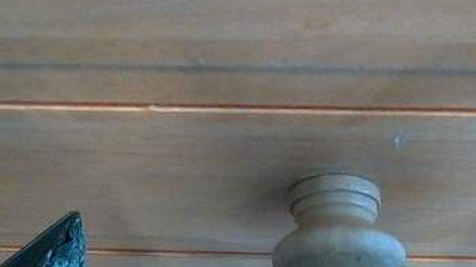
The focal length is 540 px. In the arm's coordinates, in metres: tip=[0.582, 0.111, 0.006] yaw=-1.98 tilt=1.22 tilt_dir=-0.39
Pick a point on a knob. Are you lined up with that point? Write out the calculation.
Knob: pixel (337, 239)
Where the gripper would land, going straight down: (293, 226)
Offset right in the picture ≈ 0.007 m
Offset up in the picture ≈ -0.004 m
Picture right, in the arm's axes = (cos(yaw), sin(yaw)) = (cos(-1.98), sin(-1.98)) = (-0.398, -0.917)
Picture up, in the arm's axes = (-sin(yaw), cos(yaw)) = (0.917, -0.398)
Move = offset right × picture right + offset up × picture up = 0.007 × (-0.398, -0.917) + (-0.004) × (0.917, -0.398) = (-0.006, -0.005) m
Goal = tip + move = (0.582, 0.111) + (-0.006, -0.005) = (0.576, 0.106) m
Length of the move = √((-0.006)² + (-0.005)²) = 0.008 m
Lined up (within 0.02 m)? 0.008 < 0.02, so yes
